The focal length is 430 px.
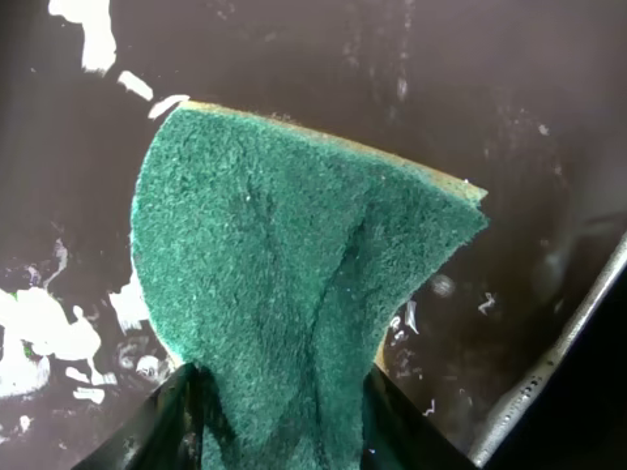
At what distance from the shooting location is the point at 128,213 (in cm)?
10.2

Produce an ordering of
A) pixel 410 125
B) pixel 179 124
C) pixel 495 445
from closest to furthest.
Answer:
pixel 179 124 → pixel 410 125 → pixel 495 445

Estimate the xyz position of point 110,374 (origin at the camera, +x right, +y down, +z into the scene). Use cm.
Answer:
(-5.6, 3.8, 11.3)

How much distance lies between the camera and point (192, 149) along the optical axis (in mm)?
80

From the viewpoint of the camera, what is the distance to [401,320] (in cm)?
11.5

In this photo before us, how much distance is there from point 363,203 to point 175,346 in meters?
0.05

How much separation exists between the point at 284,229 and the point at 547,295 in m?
0.08

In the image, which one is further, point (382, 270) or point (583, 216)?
point (583, 216)

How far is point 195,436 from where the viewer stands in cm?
8.4

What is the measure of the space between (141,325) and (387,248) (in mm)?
69

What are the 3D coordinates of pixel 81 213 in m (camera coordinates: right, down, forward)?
(-0.058, -0.005, 0.101)

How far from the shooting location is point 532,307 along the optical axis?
4.63 inches

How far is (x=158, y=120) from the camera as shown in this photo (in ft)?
0.32

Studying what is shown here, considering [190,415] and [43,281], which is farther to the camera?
[43,281]

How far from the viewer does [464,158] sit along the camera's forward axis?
0.11 metres

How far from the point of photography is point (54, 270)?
0.10 m

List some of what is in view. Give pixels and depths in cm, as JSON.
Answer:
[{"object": "sponge", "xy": [294, 287], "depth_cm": 8.5}]
